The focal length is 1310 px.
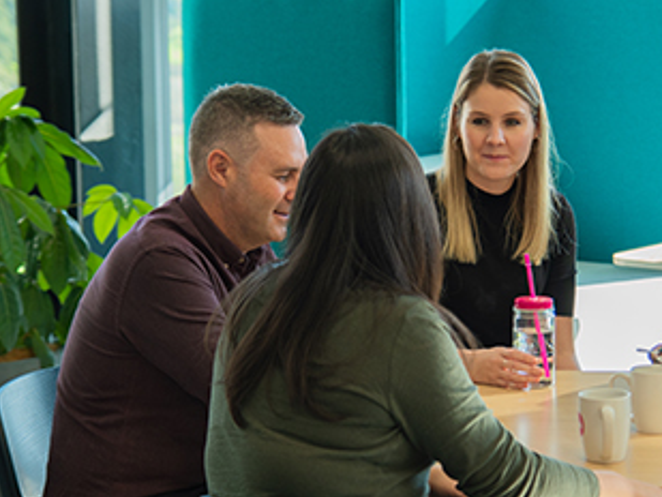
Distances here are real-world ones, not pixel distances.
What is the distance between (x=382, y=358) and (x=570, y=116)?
311 centimetres

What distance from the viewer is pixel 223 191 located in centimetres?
215

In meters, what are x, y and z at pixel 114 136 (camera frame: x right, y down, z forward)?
(-0.72, -0.37, 4.44)

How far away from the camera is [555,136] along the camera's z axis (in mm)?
4476

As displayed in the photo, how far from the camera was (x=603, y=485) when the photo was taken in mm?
1607

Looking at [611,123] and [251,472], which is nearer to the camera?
[251,472]

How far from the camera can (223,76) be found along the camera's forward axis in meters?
3.65

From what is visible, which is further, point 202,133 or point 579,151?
point 579,151

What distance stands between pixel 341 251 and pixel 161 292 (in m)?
0.53

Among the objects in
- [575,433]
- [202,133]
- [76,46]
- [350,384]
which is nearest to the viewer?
[350,384]

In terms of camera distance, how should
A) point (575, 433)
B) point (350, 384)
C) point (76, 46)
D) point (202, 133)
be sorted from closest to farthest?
point (350, 384) < point (575, 433) < point (202, 133) < point (76, 46)

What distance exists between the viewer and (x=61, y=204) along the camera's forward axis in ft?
11.5

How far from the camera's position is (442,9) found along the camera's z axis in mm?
4275

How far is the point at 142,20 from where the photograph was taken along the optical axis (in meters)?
4.51

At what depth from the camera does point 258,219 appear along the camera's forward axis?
2158 millimetres

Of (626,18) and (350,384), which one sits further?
(626,18)

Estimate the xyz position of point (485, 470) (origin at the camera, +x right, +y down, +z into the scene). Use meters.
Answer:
(0.18, 0.26, 1.51)

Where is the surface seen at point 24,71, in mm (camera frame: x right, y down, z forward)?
(-969, -560, 4240)

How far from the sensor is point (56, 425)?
2.06 m

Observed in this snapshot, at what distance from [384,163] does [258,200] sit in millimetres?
646

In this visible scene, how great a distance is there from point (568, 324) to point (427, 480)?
99 cm

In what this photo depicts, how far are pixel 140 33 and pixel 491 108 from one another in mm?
2238

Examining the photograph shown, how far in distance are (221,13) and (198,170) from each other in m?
1.55
